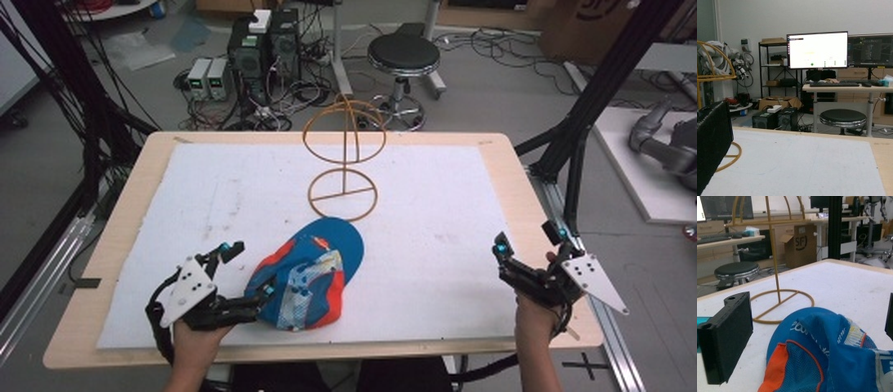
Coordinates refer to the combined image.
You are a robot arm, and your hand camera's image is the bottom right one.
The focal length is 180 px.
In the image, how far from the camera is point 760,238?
1659mm

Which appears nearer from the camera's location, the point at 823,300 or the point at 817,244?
the point at 823,300

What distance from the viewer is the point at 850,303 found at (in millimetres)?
391

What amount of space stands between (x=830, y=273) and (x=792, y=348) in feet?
1.419

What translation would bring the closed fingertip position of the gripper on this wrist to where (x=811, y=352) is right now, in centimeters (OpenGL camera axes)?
(0.4, -5.5, -7.7)

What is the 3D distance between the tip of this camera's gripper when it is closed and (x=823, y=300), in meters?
0.304

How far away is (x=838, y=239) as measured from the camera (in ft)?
4.797

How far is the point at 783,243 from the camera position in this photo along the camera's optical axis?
9.467ft

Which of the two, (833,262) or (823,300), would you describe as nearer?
(823,300)

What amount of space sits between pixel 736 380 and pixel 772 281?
0.359 metres

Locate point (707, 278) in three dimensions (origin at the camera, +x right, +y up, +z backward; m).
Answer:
(-1.211, 0.209, -2.488)

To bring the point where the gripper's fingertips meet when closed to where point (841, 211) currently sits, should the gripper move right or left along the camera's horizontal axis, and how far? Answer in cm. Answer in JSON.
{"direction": "right", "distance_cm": 35.0}

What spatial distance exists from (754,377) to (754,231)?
1699mm

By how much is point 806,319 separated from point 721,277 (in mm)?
1135

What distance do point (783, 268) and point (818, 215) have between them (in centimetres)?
96.3

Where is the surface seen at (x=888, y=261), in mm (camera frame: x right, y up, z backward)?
(1556, 537, -2881)

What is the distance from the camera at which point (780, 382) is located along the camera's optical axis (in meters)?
0.192

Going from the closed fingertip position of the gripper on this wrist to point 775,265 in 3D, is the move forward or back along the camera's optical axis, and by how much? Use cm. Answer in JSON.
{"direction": "forward", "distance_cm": 26.2}

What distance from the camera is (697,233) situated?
7.319 feet

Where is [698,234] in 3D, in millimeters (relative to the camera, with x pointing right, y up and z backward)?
(-1204, 748, -2241)

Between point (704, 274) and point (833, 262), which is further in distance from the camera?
point (704, 274)

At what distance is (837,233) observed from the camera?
4.705 ft

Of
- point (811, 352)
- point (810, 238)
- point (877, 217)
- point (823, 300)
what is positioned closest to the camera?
point (811, 352)

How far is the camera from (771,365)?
20.6 centimetres

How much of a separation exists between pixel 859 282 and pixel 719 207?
1710mm

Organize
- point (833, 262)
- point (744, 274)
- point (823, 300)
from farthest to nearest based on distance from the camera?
point (744, 274)
point (833, 262)
point (823, 300)

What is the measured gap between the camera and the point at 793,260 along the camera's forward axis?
2730 mm
